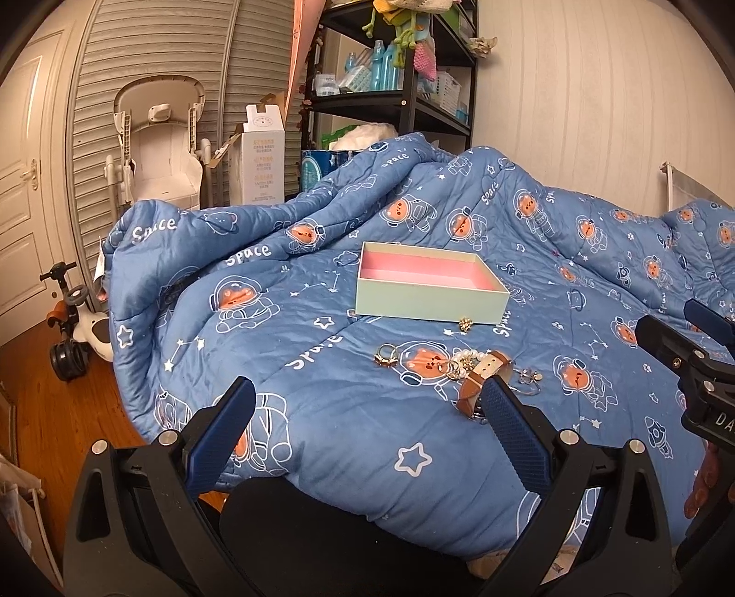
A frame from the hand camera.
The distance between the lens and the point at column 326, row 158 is 27 inches.
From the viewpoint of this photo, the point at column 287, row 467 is 7 inches away.
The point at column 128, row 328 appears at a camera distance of 10 inches.
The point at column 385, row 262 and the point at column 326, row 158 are 16 inches apart.
